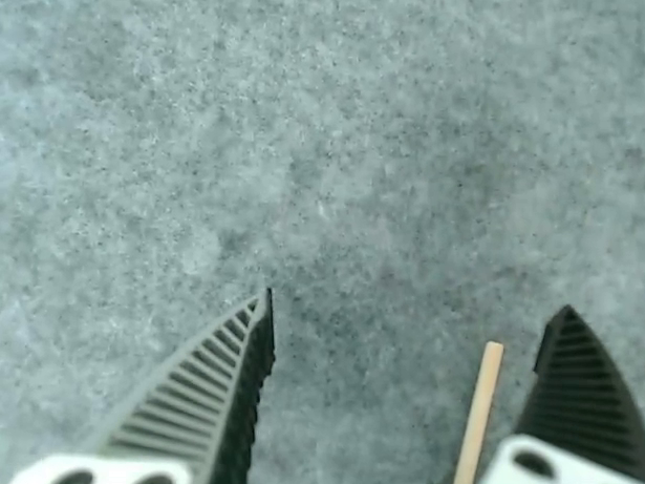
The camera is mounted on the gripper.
[request] Camera distance of the loose chopstick at [479, 415]?
a: 15.5 centimetres
b: 9.7 centimetres
[reply] a
[request] Camera distance of the spot at pixel [43, 215]?
a: 26.3 centimetres
b: 7.4 centimetres
c: 3.9 centimetres
d: 14.0 centimetres
[reply] d
[request] Camera distance of the spot at pixel [643, 314]?
a: 16.2 centimetres
b: 27.8 centimetres
[reply] a
